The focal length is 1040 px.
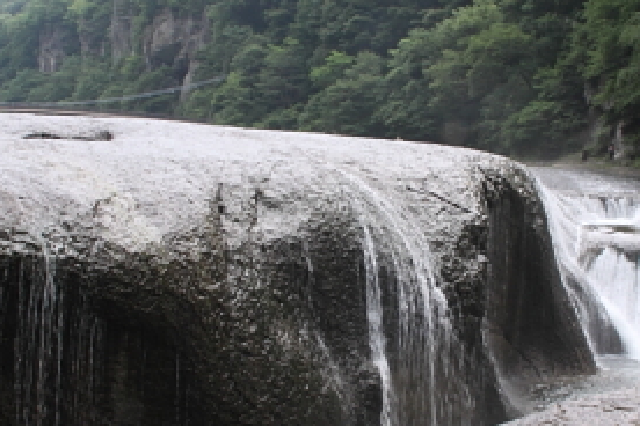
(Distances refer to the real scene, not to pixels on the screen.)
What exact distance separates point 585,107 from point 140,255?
112 feet

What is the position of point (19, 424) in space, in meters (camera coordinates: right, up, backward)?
(-1.84, -1.30, -6.42)

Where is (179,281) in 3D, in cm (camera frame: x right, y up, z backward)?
(-92, -45, -689)

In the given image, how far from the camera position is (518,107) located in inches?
1668

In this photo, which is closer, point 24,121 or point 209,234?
point 209,234

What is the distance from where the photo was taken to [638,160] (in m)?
31.0

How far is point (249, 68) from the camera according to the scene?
7531 centimetres

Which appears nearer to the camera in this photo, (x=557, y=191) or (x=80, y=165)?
(x=80, y=165)

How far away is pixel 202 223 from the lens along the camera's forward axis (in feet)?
24.2

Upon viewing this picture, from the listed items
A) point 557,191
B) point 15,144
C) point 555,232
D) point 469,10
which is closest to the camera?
point 15,144

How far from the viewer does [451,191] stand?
966 cm

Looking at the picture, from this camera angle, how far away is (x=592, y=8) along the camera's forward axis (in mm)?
35381

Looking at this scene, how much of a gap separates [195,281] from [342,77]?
55875 mm

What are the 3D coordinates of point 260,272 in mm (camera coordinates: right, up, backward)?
(-421, -424, -7454)

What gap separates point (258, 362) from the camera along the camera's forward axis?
23.4 ft

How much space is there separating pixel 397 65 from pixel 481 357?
45.3 m

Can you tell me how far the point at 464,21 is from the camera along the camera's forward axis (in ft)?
155

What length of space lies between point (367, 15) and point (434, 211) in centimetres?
5691

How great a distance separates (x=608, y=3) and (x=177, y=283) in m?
30.2

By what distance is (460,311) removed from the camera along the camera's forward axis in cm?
909

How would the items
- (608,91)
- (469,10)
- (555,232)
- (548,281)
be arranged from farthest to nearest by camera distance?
(469,10) → (608,91) → (555,232) → (548,281)

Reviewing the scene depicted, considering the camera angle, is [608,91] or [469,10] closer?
[608,91]

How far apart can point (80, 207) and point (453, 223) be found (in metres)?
3.67
